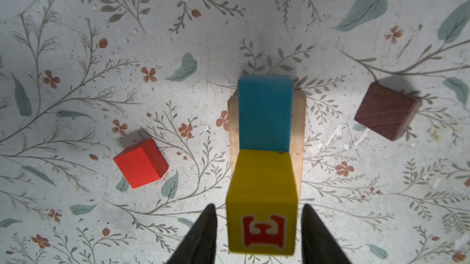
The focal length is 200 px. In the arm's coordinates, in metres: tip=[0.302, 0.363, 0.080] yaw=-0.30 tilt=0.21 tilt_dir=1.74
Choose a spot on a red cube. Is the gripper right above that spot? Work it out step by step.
Red cube: at (140, 161)
Where the gripper would land: (256, 216)
Gap right in the image ≈ -0.100 m
Gap up in the image ≈ -0.010 m (as if seen from straight overhead; perspective puts the point's pixel above the landing spot)
Image right, in the arm's axes = (cos(yaw), sin(yaw)) = (cos(-0.30), sin(-0.30)) = (0.955, -0.296)
Image up, in the arm's axes = (-sin(yaw), cos(yaw)) = (0.296, 0.955)
Move = gap right × image right + gap up × image up = -0.100 × (0.955, -0.296) + (-0.010) × (0.296, 0.955) = (-0.098, 0.020) m
New position = tip + move = (0.302, 0.363) + (-0.098, 0.020) = (0.204, 0.383) m
Length of the move = √((-0.098)² + 0.020²) = 0.100 m
Lined up (within 0.02 m)? 0.100 ≥ 0.02, so no
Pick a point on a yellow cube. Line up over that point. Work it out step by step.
Yellow cube: at (262, 200)
Where the gripper would land: (256, 216)
Gap right in the image ≈ 0.003 m
Gap up in the image ≈ 0.020 m
Image right, in the arm's axes = (cos(yaw), sin(yaw)) = (cos(-0.30), sin(-0.30)) = (0.955, -0.296)
Image up, in the arm's axes = (-sin(yaw), cos(yaw)) = (0.296, 0.955)
Move = gap right × image right + gap up × image up = 0.003 × (0.955, -0.296) + 0.020 × (0.296, 0.955) = (0.009, 0.018) m
New position = tip + move = (0.302, 0.363) + (0.009, 0.018) = (0.311, 0.381) m
Length of the move = √(0.009² + 0.018²) = 0.02012 m
Lined up before the move (within 0.02 m)? 0.02012 ≥ 0.02, so no
